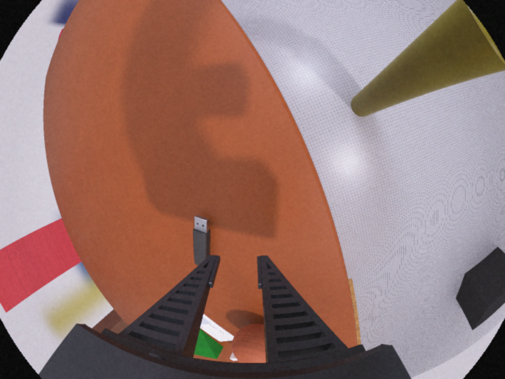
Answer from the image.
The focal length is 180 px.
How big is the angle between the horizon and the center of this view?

66 degrees.

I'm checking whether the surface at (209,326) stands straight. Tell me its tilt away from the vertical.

90 degrees.

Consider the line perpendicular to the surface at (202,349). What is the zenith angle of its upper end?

25 degrees.

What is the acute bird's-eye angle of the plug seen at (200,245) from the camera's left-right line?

81 degrees.

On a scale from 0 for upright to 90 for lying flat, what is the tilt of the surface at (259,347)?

24 degrees.

